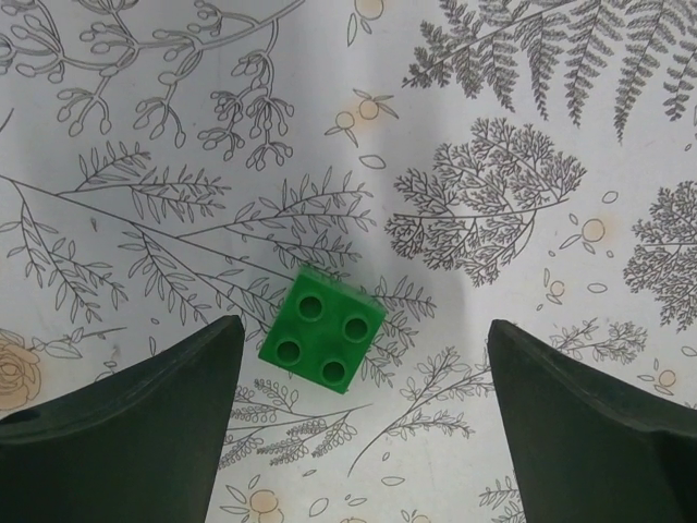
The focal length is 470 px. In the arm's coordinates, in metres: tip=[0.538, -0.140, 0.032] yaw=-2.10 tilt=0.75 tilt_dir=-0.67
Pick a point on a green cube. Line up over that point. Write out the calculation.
Green cube: at (329, 320)
Where the gripper would land: (367, 323)
Gap right in the picture ~ -0.012 m
Gap up in the picture ~ 0.001 m
Picture right, in the arm's axes = (cos(yaw), sin(yaw)) = (cos(-2.10), sin(-2.10)) = (-0.505, -0.863)
Picture up, in the arm's axes = (-sin(yaw), cos(yaw)) = (0.863, -0.505)
Move = gap right * picture right + gap up * picture up = -0.012 * (-0.505, -0.863) + 0.001 * (0.863, -0.505) = (0.007, 0.010) m
New position = tip + move = (0.538, -0.140) + (0.007, 0.010) = (0.545, -0.130) m
Distance to move = sqrt(0.007**2 + 0.010**2) = 0.012 m
Lined up already (within 0.02 m)? 0.012 < 0.02, so yes
